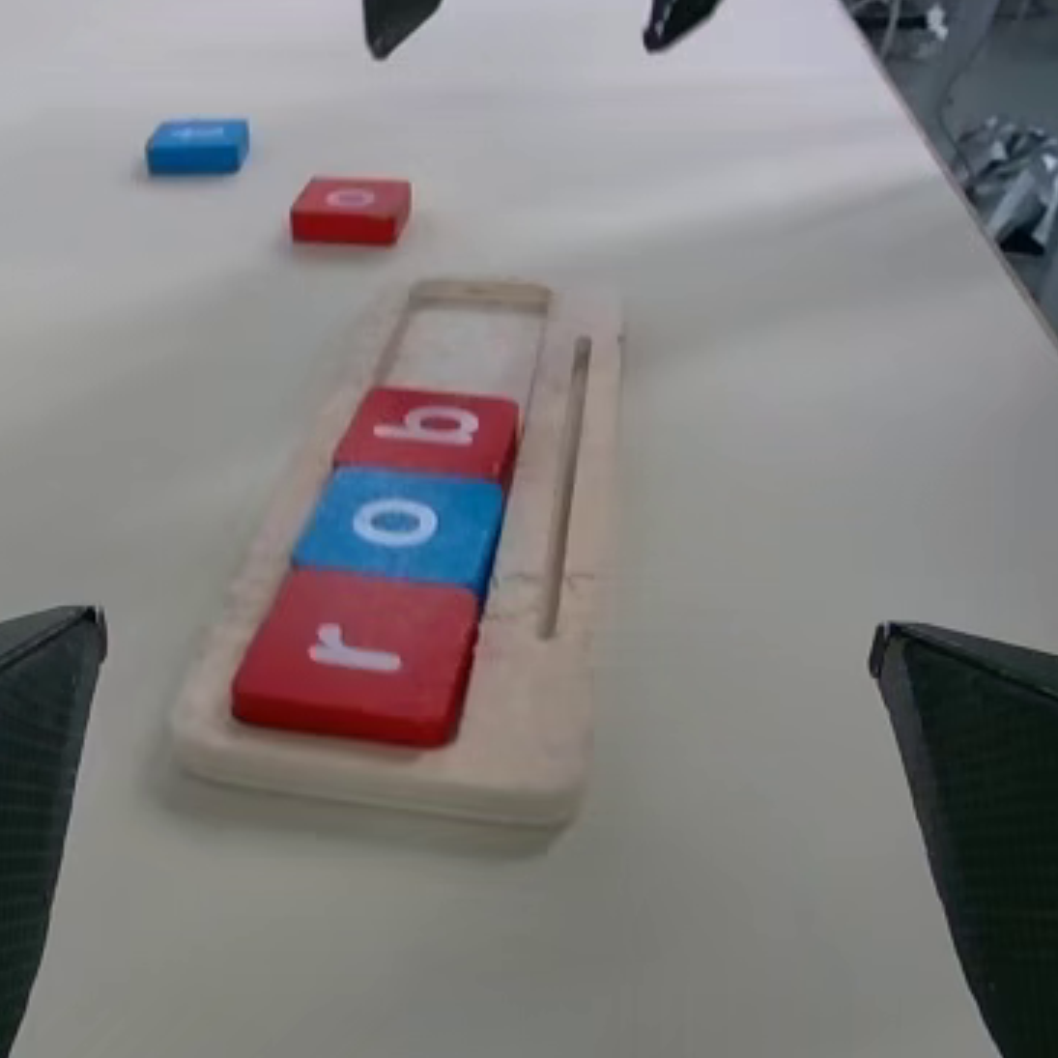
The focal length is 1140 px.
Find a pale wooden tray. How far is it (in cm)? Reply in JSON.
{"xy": [514, 766], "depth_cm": 14.4}
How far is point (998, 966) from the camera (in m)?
0.082
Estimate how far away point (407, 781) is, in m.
0.146
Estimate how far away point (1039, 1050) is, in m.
0.077
